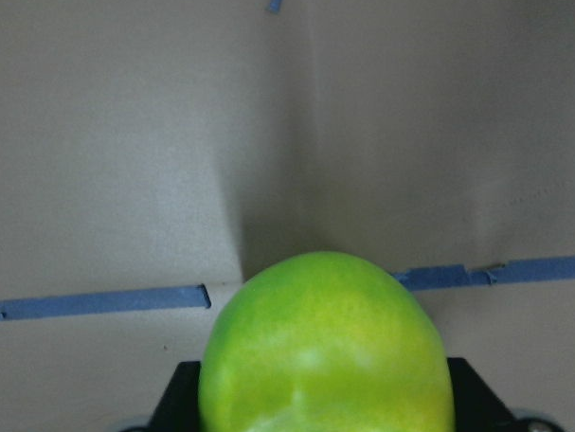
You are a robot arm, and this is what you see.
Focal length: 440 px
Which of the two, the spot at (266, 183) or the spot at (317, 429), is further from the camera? spot at (266, 183)
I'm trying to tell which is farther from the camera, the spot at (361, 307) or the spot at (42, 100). spot at (42, 100)
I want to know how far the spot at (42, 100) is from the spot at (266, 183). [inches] 3.3
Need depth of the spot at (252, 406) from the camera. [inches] 4.8
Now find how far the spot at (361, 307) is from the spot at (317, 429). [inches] 1.4
